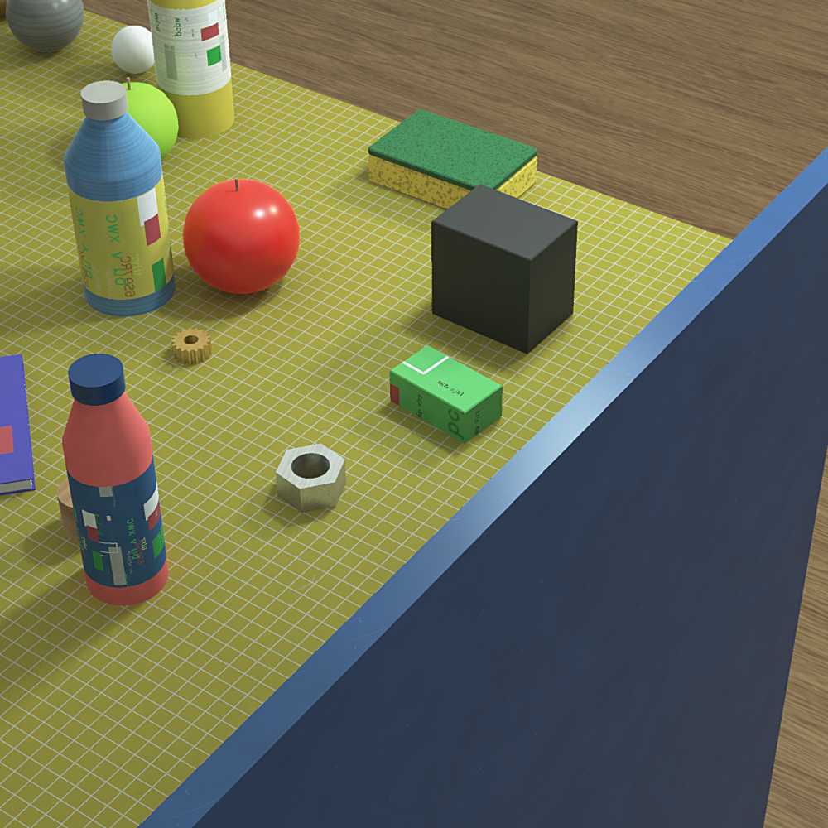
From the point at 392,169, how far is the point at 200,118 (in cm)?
17.5

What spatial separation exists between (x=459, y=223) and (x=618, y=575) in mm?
270

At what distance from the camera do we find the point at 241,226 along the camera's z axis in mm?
1288

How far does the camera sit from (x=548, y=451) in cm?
101.5

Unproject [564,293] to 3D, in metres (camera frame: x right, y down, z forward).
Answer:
(0.104, -0.084, 1.291)

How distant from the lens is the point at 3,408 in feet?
4.023

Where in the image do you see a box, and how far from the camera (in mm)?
(445, 393), 1206 mm

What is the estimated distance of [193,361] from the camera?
127.7cm

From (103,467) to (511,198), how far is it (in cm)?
39.5

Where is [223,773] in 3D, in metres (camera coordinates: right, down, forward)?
(-0.086, 0.164, 0.845)

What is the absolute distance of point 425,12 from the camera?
11.194ft

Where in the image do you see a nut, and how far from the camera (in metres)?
[310,467], 1.179 metres

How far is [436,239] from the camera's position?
1274mm

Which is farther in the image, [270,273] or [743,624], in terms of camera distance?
[743,624]

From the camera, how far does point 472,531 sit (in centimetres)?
96.7

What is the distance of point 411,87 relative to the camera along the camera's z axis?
319.9 cm

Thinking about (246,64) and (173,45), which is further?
(246,64)

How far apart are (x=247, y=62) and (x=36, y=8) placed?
172.1 cm

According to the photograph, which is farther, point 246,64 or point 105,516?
point 246,64
